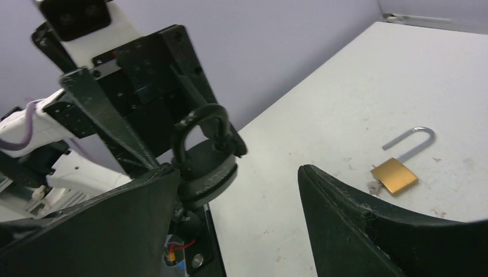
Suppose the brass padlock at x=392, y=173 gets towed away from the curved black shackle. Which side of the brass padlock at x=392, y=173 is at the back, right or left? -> left
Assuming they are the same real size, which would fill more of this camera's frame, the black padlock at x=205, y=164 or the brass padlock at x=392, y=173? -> the black padlock
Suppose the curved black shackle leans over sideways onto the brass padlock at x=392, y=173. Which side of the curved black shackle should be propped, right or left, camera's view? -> right
